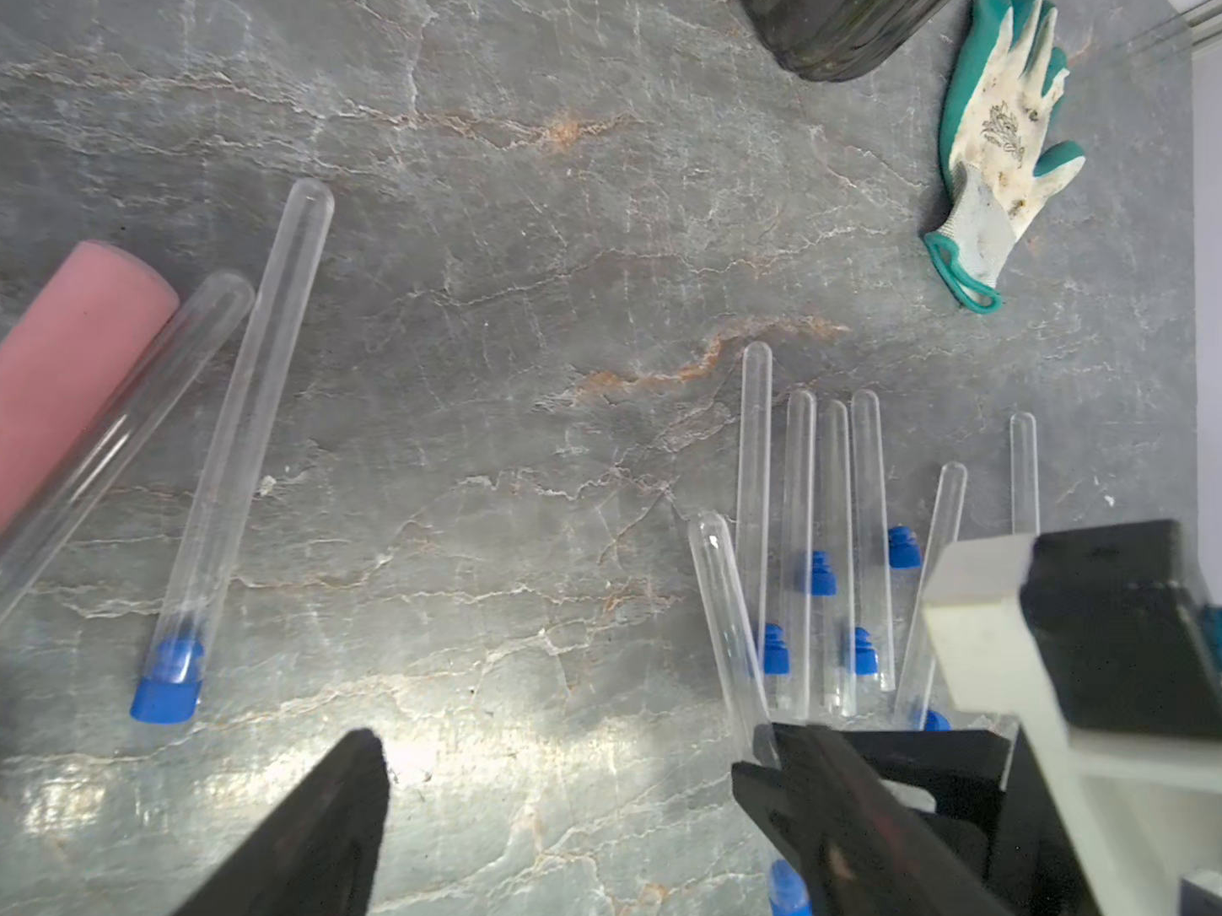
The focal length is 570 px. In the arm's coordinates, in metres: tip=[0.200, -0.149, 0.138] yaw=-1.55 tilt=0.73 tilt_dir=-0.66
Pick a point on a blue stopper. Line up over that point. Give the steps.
Blue stopper: at (903, 544)
Spot straight below the gripper: (409, 619)
Gap right in the image: about 0.261 m
Gap up in the image: about 0.013 m
Image right, in the arm's axes = (cos(yaw), sin(yaw)) = (cos(-1.55), sin(-1.55)) = (0.021, -1.000)
Image up, in the arm's axes = (-sin(yaw), cos(yaw)) = (1.000, 0.021)
Move = gap right * image right + gap up * image up = 0.261 * (0.021, -1.000) + 0.013 * (1.000, 0.021) = (0.018, -0.261) m
Goal = tip + move = (0.200, -0.149) + (0.018, -0.261) = (0.218, -0.410) m
Distance to move = sqrt(0.018^2 + (-0.261)^2) = 0.262 m
Lined up before the move (within 0.02 m)? 0.262 >= 0.02, so no
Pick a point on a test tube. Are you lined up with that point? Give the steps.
Test tube: at (909, 713)
Spot straight below the gripper: (409, 619)
Gap right in the image: about 0.278 m
Gap up in the image: about -0.078 m
Image right, in the arm's axes = (cos(yaw), sin(yaw)) = (cos(-1.55), sin(-1.55)) = (0.021, -1.000)
Image up, in the arm's axes = (-sin(yaw), cos(yaw)) = (1.000, 0.021)
Move = gap right * image right + gap up * image up = 0.278 * (0.021, -1.000) + (-0.078) * (1.000, 0.021) = (-0.072, -0.280) m
Goal = tip + move = (0.200, -0.149) + (-0.072, -0.280) = (0.128, -0.429) m
Distance to move = sqrt((-0.072)^2 + (-0.280)^2) = 0.289 m
Lined up (within 0.02 m)? 0.289 >= 0.02, so no
